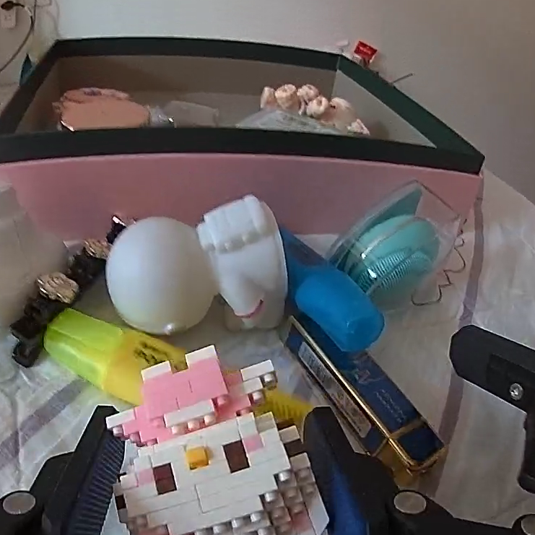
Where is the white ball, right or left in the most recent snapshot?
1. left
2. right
1.
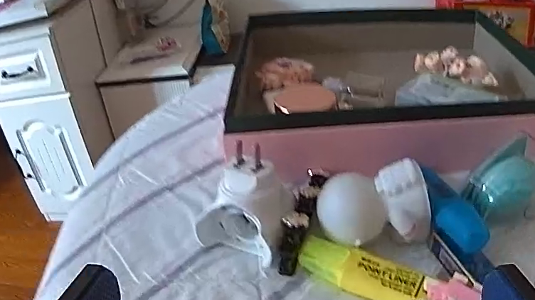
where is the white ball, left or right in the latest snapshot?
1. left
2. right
2.
